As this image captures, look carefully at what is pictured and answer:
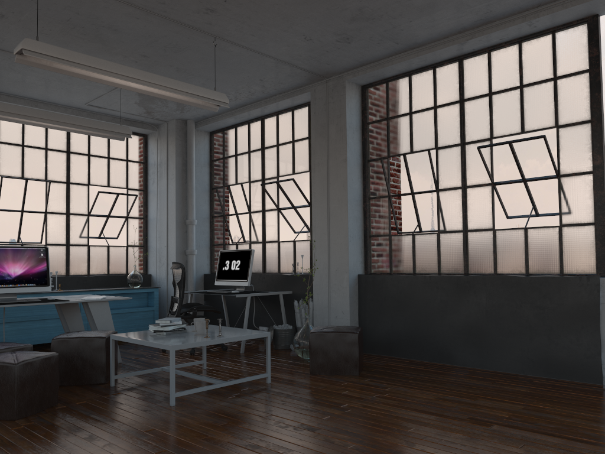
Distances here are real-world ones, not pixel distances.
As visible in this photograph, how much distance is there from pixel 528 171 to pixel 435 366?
2.08 metres

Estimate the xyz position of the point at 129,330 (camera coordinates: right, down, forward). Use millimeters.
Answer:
(-2450, 1259, 7399)

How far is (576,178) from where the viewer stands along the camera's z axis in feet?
15.3

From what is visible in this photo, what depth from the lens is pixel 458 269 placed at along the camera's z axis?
17.8 ft

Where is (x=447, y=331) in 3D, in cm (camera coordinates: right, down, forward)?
(147, 92, 532)

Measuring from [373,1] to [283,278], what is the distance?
3.69m

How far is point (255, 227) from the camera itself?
25.1ft

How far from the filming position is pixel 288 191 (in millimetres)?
6919

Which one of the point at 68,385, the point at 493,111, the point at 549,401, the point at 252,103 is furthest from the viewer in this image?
the point at 252,103

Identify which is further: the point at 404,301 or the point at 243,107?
the point at 243,107

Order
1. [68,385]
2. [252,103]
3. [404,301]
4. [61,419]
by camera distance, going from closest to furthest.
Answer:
[61,419] → [68,385] → [404,301] → [252,103]

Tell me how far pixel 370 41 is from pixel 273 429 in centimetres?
385

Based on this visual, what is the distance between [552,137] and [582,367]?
2978 cm

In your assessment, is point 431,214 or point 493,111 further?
point 431,214

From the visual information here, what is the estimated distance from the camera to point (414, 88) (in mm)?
5838

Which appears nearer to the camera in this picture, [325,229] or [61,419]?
[61,419]

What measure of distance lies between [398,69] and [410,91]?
0.28 meters

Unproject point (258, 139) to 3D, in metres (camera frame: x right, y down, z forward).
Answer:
(-0.64, -1.48, 7.64)

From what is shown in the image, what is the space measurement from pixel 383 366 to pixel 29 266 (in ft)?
12.3

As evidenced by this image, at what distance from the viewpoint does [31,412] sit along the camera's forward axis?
368cm

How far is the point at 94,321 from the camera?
5465 millimetres

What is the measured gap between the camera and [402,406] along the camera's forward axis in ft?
12.4

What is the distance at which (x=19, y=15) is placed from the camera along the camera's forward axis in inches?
182
